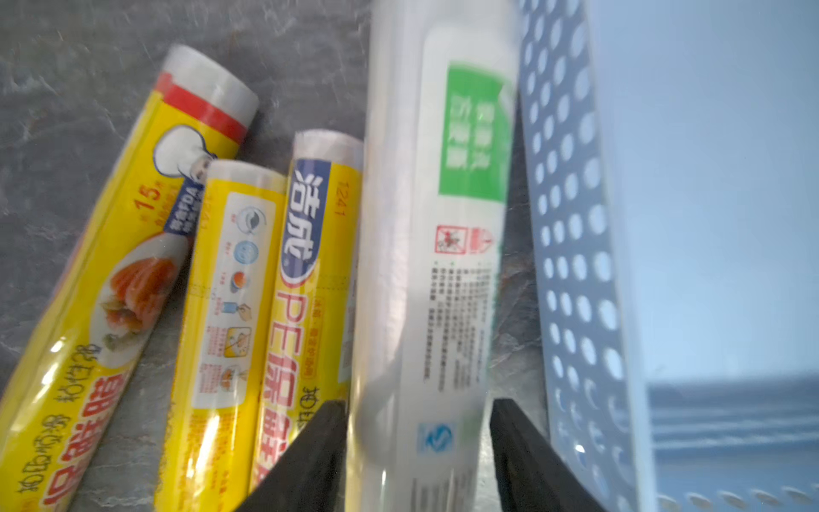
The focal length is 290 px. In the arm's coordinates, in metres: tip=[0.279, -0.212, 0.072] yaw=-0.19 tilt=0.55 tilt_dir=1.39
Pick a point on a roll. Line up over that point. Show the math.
Roll: at (78, 361)
Spot straight below the gripper: (411, 414)
Error right in the image ≈ -0.153 m
Error up in the image ≈ 0.007 m
Image right, in the arm's axes = (cos(yaw), sin(yaw)) = (cos(-0.19), sin(-0.19)) = (0.982, -0.189)
Image up, in the arm's axes = (-sin(yaw), cos(yaw)) = (0.189, 0.982)
Move = error right · image right + error up · image up = -0.153 · (0.982, -0.189) + 0.007 · (0.189, 0.982) = (-0.149, 0.036) m
Target = tip + move = (0.279, -0.212) + (-0.149, 0.036) = (0.130, -0.176) m
Distance to move = √((-0.149)² + 0.036²) = 0.153 m
Lined up to begin with (within 0.02 m)? 0.153 ≥ 0.02, so no
